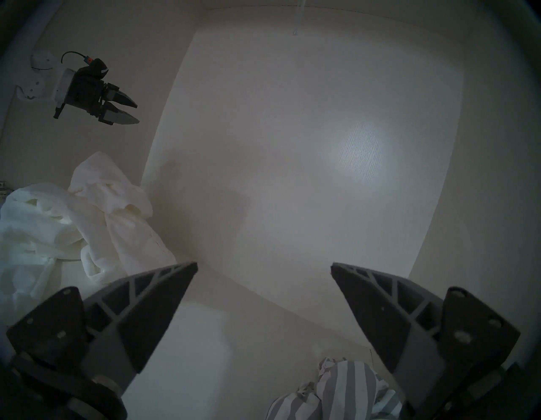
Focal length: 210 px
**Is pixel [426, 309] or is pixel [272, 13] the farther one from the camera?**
pixel [272, 13]

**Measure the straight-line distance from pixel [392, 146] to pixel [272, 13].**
roughly 60.3 cm

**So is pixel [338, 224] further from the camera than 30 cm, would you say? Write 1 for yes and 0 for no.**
1

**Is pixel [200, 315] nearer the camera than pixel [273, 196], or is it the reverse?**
pixel [200, 315]

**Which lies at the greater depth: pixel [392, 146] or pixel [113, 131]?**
pixel [113, 131]

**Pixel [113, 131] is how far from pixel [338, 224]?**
roughly 75.7 cm

